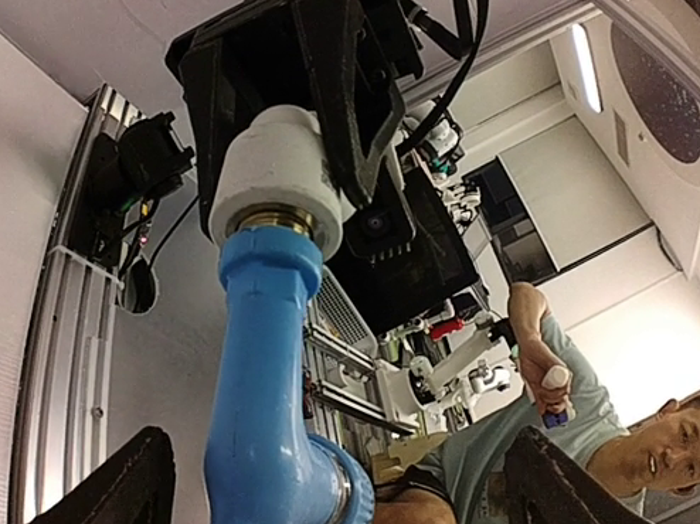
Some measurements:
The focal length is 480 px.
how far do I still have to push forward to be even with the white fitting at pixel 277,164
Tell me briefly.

Something like 2.2 in.

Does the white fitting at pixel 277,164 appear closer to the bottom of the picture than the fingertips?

No.

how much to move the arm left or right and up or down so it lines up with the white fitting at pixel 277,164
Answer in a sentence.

That's 0.7 in left and 1.7 in up.

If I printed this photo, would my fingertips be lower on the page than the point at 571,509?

No.

